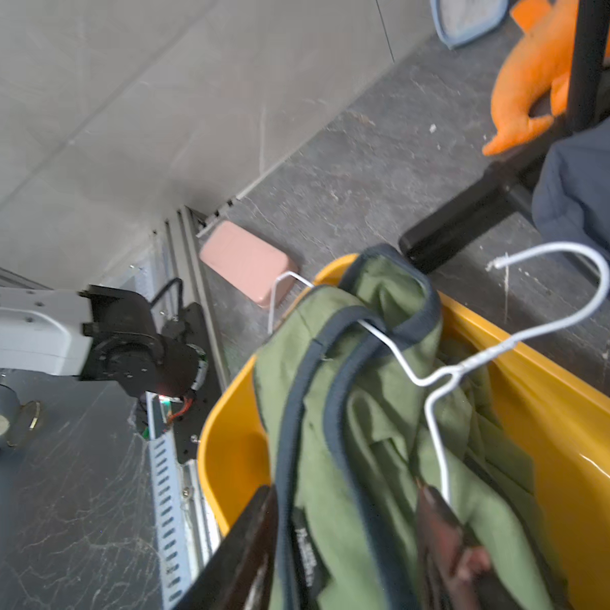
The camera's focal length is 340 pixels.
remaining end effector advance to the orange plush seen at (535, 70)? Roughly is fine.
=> approximately 0.35 m
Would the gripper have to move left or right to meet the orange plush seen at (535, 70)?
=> right
